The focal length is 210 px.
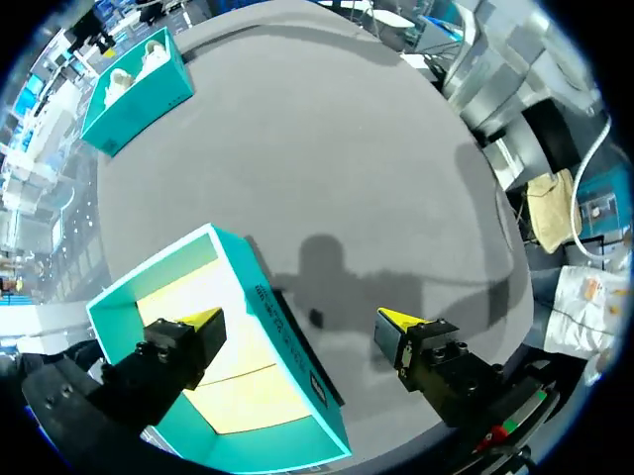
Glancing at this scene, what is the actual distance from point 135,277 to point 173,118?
39.8 cm

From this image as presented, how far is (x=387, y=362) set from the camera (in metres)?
0.319

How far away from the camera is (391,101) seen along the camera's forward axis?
1.268 ft

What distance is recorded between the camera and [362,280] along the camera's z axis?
0.336m

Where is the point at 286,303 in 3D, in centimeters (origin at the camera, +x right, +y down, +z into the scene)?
(-3.9, 10.8, 32.8)

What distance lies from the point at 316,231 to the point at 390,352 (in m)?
0.268

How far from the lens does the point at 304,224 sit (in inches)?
13.58

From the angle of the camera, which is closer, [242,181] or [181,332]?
[181,332]

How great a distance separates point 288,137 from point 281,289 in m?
0.277

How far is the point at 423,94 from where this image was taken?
0.396 meters

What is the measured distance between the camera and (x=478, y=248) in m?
0.348

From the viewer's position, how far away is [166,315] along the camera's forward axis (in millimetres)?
309

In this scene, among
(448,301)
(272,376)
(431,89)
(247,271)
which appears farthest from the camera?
(431,89)

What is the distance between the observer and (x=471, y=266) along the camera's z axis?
34.3 cm

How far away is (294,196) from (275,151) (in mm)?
96

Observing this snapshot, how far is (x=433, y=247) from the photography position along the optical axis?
0.346 m

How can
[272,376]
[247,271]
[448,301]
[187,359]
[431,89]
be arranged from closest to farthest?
[187,359] → [247,271] → [272,376] → [448,301] → [431,89]

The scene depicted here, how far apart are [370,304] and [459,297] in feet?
0.656

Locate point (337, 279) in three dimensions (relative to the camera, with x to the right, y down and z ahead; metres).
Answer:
(0.043, 0.069, 0.335)

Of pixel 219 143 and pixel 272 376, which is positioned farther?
pixel 219 143

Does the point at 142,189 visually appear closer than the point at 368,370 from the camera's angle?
No

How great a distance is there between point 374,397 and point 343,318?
19.5 cm

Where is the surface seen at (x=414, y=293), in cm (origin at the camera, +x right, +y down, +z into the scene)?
(18.7, 10.1, 33.5)
